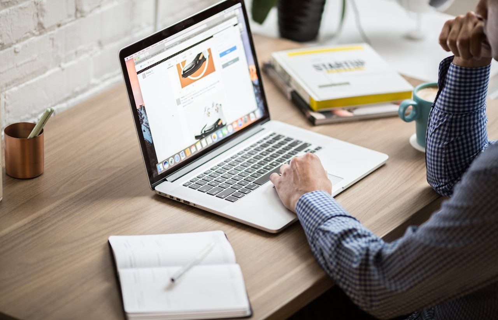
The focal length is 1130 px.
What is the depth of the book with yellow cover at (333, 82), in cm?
235.0
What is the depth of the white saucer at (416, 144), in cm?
217.0
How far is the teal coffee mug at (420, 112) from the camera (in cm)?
215.0
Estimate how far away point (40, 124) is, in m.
1.989
